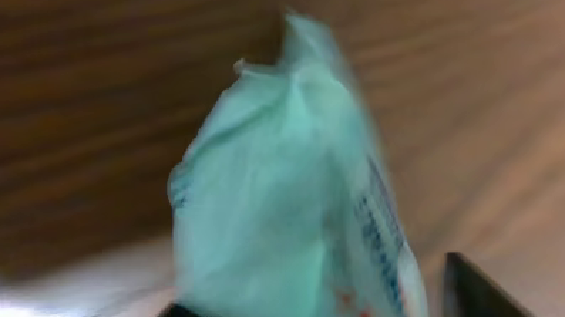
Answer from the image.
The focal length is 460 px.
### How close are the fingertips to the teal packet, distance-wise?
Approx. 11 mm

